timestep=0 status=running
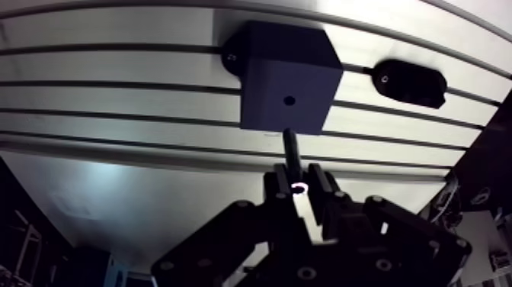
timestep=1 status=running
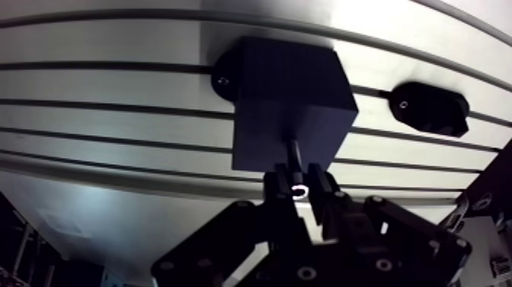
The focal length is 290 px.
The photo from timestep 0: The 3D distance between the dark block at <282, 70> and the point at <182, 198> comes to 309 mm.
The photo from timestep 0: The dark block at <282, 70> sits 215 mm from the camera.
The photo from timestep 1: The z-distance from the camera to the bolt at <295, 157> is 183 mm.
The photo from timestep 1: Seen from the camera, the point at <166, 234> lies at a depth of 455 mm.
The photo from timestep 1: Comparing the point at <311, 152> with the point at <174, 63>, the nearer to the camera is the point at <311, 152>.
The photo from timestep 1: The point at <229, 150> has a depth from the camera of 319 mm.
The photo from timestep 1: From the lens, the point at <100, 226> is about 451 mm away.
